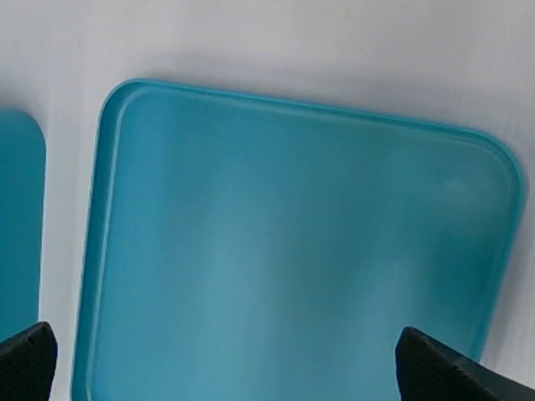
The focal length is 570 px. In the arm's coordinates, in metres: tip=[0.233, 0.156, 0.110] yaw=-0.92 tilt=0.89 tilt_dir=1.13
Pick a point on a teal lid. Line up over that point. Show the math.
Teal lid: at (290, 315)
Where the gripper would land: (340, 292)
Error right in the image ≈ -0.021 m
Error up in the image ≈ -0.011 m
Image right, in the arm's axes = (cos(yaw), sin(yaw)) = (cos(-0.92), sin(-0.92)) = (0.606, -0.796)
Image up, in the arm's axes = (-sin(yaw), cos(yaw)) = (0.796, 0.606)
Move = error right · image right + error up · image up = -0.021 · (0.606, -0.796) + (-0.011) · (0.796, 0.606) = (-0.021, 0.010) m
Goal = tip + move = (0.233, 0.156) + (-0.021, 0.010) = (0.212, 0.166) m
Length of the move = √((-0.021)² + 0.010²) = 0.023 m
Lined up already (within 0.02 m)? 0.023 ≥ 0.02, so no
